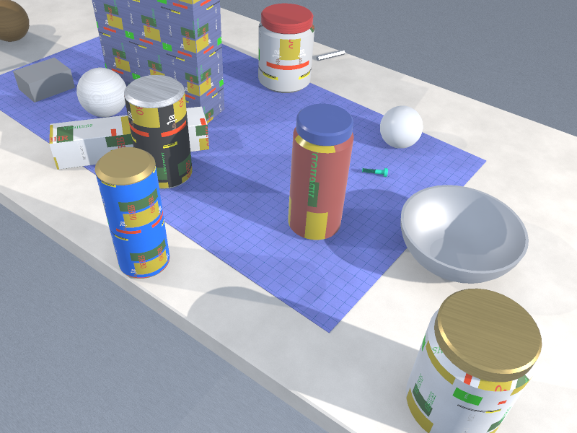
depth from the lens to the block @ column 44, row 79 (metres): 0.79
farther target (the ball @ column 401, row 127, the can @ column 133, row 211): ball
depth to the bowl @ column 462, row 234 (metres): 0.63
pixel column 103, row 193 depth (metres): 0.49
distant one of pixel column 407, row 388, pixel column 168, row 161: pixel column 168, row 161
